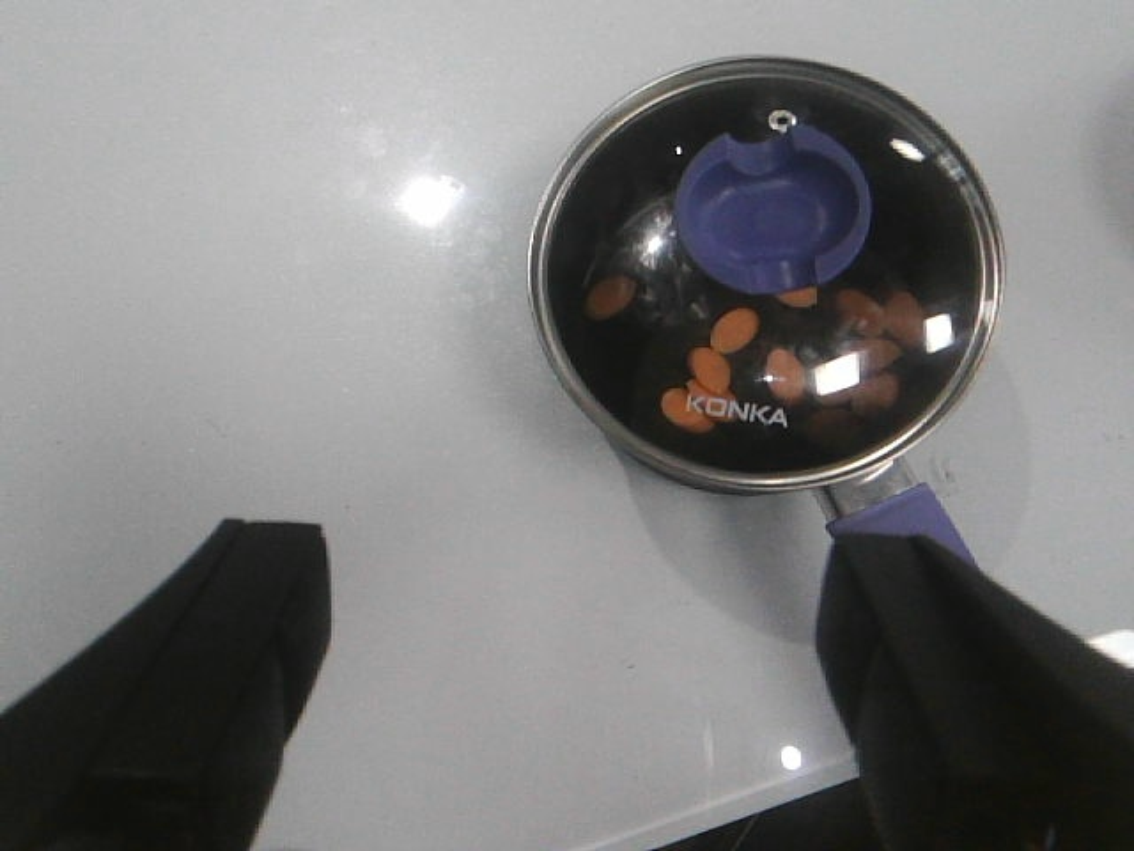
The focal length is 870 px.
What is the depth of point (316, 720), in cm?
38.9
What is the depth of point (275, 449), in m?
0.42
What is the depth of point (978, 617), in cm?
8.5
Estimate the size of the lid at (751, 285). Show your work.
True size ≈ 16.7 cm
Edges: (606, 431), (923, 114)
Apparent size = √((923 - 606)² + (431 - 114)²) = 448 px
